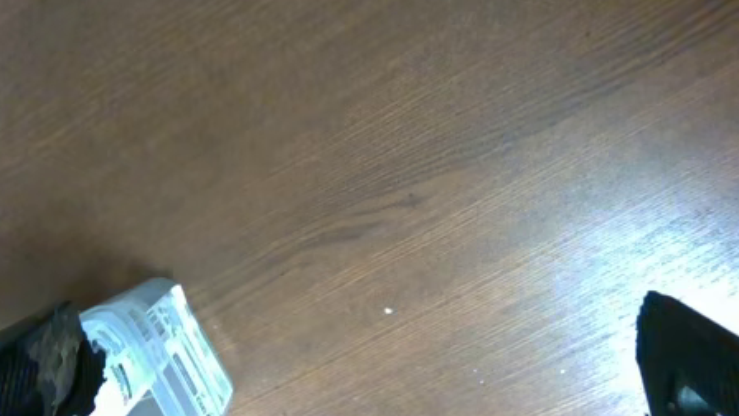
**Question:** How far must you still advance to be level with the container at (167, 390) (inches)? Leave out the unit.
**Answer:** 6.0

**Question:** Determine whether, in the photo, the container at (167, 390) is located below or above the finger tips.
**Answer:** below

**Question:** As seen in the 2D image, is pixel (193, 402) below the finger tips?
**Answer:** yes

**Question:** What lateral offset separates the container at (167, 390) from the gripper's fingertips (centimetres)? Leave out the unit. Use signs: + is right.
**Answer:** -10.4

